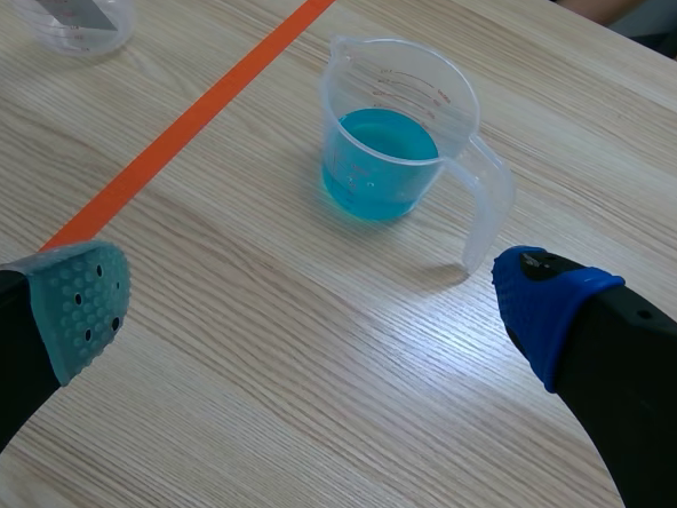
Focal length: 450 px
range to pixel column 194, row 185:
31 centimeters.
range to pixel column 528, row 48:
41 centimeters.
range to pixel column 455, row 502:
25 centimeters.
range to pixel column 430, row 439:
26 centimeters.
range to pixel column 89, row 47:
34 centimeters.
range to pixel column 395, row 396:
27 centimeters.
